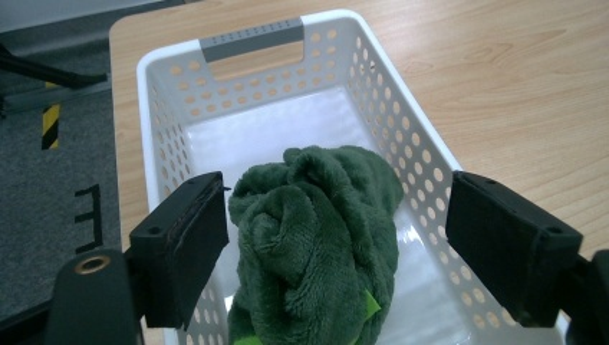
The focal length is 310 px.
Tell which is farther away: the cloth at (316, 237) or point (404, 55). Probably point (404, 55).
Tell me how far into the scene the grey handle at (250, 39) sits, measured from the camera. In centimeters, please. Estimated at 24 cm.
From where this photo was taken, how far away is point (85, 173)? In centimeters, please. 95 cm or so.
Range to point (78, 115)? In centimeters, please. 105 cm.
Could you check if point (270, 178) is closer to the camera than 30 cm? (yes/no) yes
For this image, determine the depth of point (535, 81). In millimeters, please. Depth: 310 mm.
